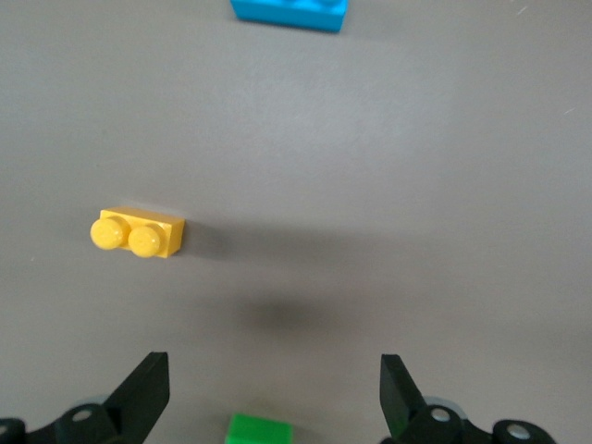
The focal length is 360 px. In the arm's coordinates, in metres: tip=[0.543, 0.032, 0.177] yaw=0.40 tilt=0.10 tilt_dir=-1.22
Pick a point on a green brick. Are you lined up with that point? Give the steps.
Green brick: pixel (247, 429)
Where the gripper would land: (289, 254)
Error right in the picture ≈ -0.047 m
Error up in the picture ≈ -0.178 m
Picture right, in the arm's axes = (cos(yaw), sin(yaw)) = (cos(0.40), sin(0.40)) = (0.921, 0.389)
Picture up, in the arm's axes = (-sin(yaw), cos(yaw)) = (-0.389, 0.921)
Move = error right × picture right + error up × picture up = -0.047 × (0.921, 0.389) + (-0.178) × (-0.389, 0.921) = (0.026, -0.182) m
Target = tip + move = (0.543, 0.032) + (0.026, -0.182) = (0.569, -0.150) m
Distance to move = √(0.026² + (-0.182)²) = 0.184 m
Lined up (within 0.02 m)? 0.184 ≥ 0.02, so no
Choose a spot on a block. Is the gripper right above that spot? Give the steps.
Block: pixel (149, 233)
Where the gripper would land: (289, 254)
Error right in the picture ≈ -0.114 m
Error up in the picture ≈ 0.033 m
Picture right, in the arm's axes = (cos(yaw), sin(yaw)) = (cos(0.40), sin(0.40)) = (0.921, 0.389)
Picture up, in the arm's axes = (-sin(yaw), cos(yaw)) = (-0.389, 0.921)
Move = error right × picture right + error up × picture up = -0.114 × (0.921, 0.389) + 0.033 × (-0.389, 0.921) = (-0.118, -0.014) m
Target = tip + move = (0.543, 0.032) + (-0.118, -0.014) = (0.425, 0.018) m
Distance to move = √((-0.118)² + (-0.014)²) = 0.119 m
Lined up (within 0.02 m)? 0.119 ≥ 0.02, so no
